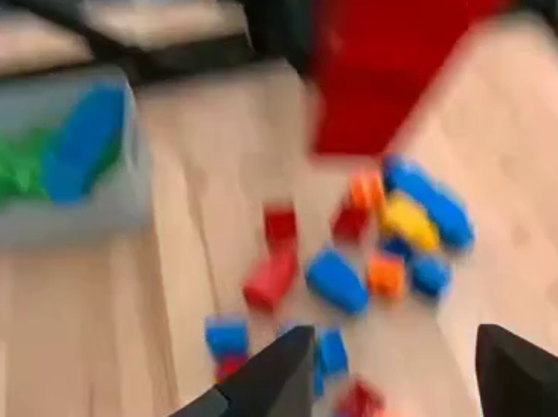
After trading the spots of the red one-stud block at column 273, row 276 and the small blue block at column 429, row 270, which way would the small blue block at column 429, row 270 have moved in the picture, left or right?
left
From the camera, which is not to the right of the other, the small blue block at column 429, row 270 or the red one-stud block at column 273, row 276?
the red one-stud block
